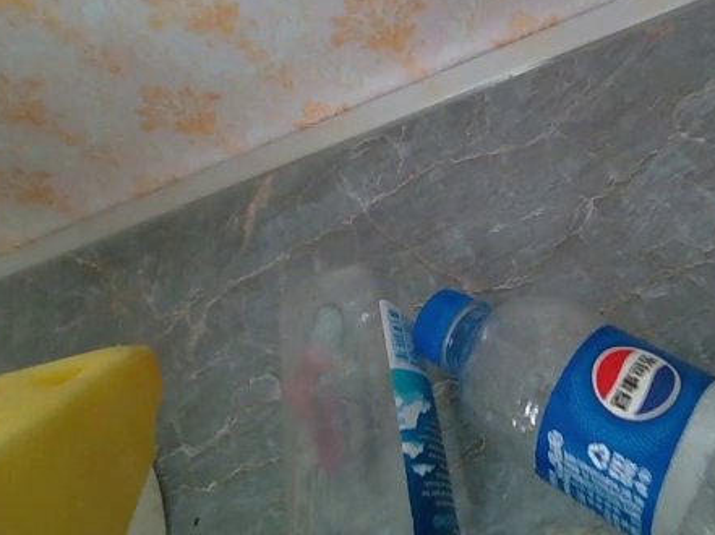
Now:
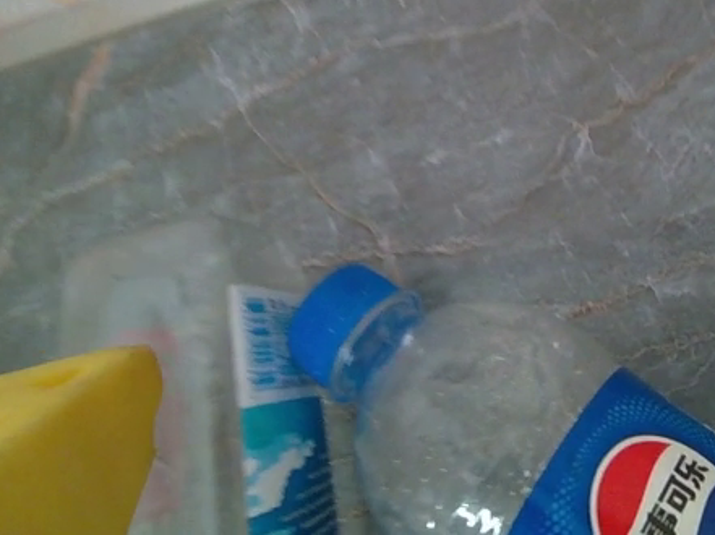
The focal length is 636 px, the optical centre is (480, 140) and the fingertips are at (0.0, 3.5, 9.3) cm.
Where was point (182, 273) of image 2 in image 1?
[353, 291]
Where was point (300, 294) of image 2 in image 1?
[416, 313]
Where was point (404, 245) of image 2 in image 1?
[479, 287]
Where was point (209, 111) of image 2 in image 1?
[343, 215]
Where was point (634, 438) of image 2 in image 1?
[613, 348]
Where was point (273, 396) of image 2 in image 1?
[407, 366]
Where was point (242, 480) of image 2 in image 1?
[395, 409]
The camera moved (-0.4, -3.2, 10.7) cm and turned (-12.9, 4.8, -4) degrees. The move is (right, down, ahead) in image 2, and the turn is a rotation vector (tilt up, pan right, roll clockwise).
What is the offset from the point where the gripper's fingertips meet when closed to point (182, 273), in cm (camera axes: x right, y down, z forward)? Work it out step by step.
In image 1: (353, 291)
Lens distortion: small
With the camera's turn undone = (353, 291) rotated by (12.9, -4.8, 4) degrees = (295, 136)
Shift in y = 136 - 273 = -137 px
Pixels from centre = 136 - 140 = -4 px
Depth = (focal length * move down - pixels from centre * move ahead) / shift = (636 * (-3.2) - (-4) * 10.7) / (-137) = (-2035.2 - (-42.8)) / (-137) = -1992.4 / (-137) = 14.5 cm
Right of the camera = (x - centre x) * depth / focal length = (182 - 480) * 14.5 / 636 = -6.8 cm
Down from the camera = (y - centre y) * depth / focal length = (273 - 140) * 14.5 / 636 = 3.0 cm
From the fingertips = (right, down, depth) - fingertips = (-6.8, 3.0, 14.5) - (0.0, 3.5, 9.3) = (-6.8, -0.5, 5.2) cm
Would closing now pinch that exact spot? no
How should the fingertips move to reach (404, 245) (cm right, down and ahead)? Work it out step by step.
In image 1: (479, 287)
Lens distortion: small
With the camera's turn undone = (479, 287) rotated by (12.9, -4.8, 4) degrees = (421, 139)
Shift in y = 139 - 245 = -106 px
Pixels from centre = 139 - 140 = -1 px
Depth = (focal length * move down - pixels from centre * move ahead) / shift = (636 * (-3.2) - (-1) * 10.7) / (-106) = (-2035.2 - (-10.7)) / (-106) = -2024.5 / (-106) = 19.1 cm
Right of the camera = (x - centre x) * depth / focal length = (404 - 480) * 19.1 / 636 = -2.3 cm
Down from the camera = (y - centre y) * depth / focal length = (245 - 140) * 19.1 / 636 = 3.2 cm
From the fingertips = (right, down, depth) - fingertips = (-2.3, 3.2, 19.1) - (0.0, 3.5, 9.3) = (-2.3, -0.3, 9.8) cm
Would closing now pinch that exact spot? no
